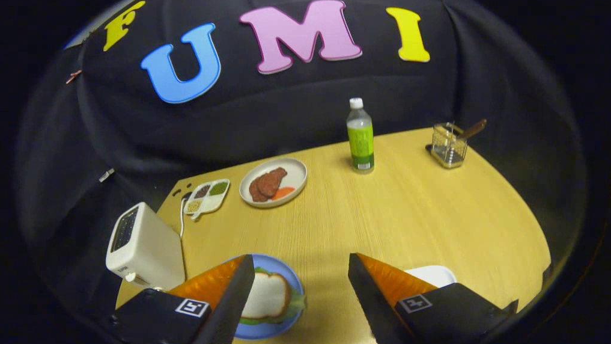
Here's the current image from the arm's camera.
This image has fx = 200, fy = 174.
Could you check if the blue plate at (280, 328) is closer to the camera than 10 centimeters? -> No.
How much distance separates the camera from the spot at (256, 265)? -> 32.0 centimeters.
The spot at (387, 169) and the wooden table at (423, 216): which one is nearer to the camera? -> The wooden table at (423, 216).
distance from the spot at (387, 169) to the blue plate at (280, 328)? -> 47.0 centimeters.
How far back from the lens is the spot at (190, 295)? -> 7.2 centimeters.
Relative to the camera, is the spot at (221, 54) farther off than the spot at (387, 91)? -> No.
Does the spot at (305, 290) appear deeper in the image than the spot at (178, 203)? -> No.
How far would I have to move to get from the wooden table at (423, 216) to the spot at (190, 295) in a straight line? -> 39.5 centimeters.
